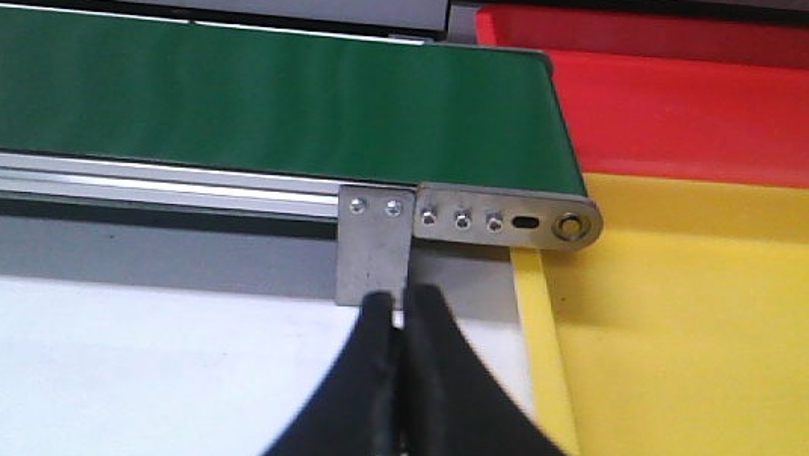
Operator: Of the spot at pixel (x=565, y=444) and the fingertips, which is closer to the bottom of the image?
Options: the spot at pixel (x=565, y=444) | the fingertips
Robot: the spot at pixel (x=565, y=444)
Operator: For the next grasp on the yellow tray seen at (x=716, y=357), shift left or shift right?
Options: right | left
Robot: right
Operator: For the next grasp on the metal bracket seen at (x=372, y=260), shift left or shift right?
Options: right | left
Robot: left
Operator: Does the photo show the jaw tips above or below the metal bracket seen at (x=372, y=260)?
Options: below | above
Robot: below
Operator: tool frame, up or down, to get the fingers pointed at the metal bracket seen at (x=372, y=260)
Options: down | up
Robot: down
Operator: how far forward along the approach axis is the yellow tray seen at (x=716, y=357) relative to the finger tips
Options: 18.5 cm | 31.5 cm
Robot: 18.5 cm
